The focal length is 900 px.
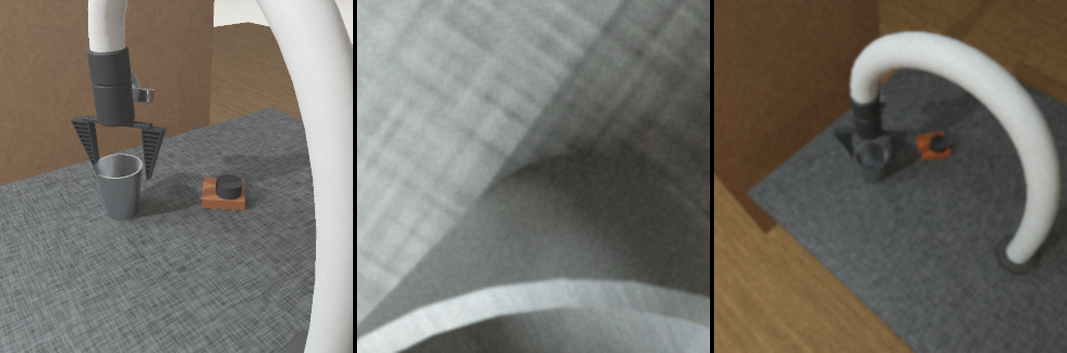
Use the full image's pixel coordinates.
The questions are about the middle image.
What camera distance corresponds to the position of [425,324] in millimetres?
92

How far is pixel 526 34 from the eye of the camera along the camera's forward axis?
0.583 feet

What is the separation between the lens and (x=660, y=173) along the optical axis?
184 millimetres

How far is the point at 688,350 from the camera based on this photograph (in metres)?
0.190

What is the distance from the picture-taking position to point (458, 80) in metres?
0.181

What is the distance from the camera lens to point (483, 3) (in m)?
0.177
